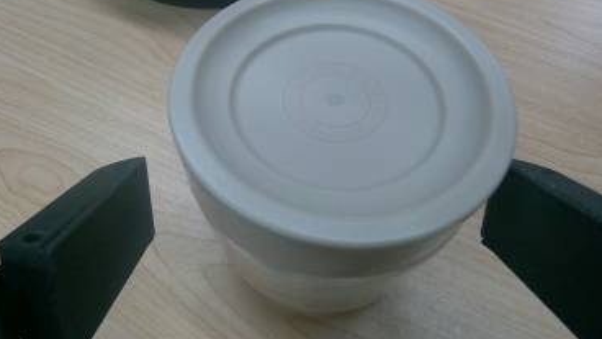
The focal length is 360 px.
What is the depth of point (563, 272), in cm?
6.9
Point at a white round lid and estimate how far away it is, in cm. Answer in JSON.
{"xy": [342, 105], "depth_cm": 8.7}
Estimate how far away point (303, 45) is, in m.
0.098
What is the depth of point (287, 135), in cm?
8.3
